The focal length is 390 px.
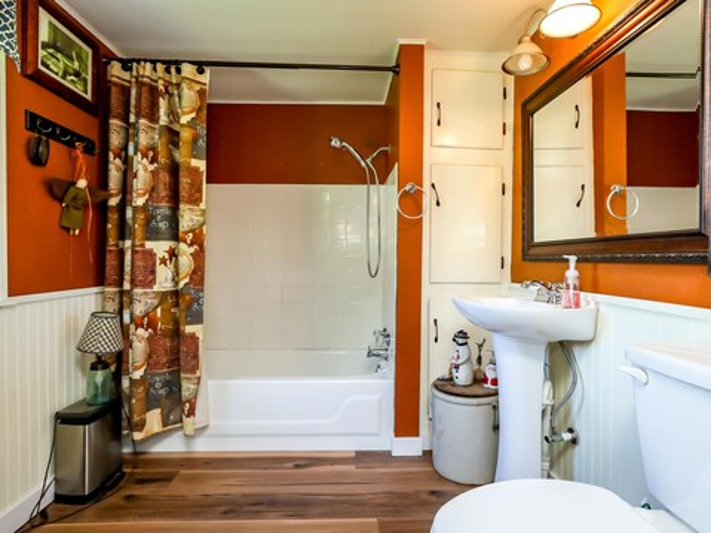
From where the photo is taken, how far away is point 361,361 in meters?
2.86

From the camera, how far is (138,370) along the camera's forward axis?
203cm

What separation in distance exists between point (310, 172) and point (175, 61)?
3.53 ft

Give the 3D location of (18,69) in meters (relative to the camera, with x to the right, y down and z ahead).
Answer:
(-1.29, -0.76, 1.53)

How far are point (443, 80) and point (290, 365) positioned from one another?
2133mm

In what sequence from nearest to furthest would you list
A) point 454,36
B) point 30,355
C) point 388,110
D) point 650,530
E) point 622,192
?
point 650,530 → point 622,192 → point 30,355 → point 454,36 → point 388,110

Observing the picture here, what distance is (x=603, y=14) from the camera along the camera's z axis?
57.6 inches

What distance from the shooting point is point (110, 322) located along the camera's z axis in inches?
71.9

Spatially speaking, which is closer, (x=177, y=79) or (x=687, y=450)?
(x=687, y=450)

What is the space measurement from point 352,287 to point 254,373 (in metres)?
0.93

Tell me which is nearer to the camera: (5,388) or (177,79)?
(5,388)

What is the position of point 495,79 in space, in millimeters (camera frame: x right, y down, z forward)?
(792, -1058, 2169)

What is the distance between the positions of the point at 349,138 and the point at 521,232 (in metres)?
1.45

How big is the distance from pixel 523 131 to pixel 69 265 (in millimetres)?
2340

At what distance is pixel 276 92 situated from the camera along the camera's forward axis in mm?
2707

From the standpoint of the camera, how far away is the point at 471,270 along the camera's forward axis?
2174 mm

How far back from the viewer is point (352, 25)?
195 cm

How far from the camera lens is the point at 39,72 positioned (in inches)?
65.9

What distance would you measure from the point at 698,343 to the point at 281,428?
1.92 m

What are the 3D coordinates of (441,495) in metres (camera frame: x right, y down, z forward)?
(0.40, 1.06, 1.79)

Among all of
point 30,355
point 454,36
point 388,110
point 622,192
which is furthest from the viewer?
point 388,110

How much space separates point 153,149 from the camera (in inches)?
81.1
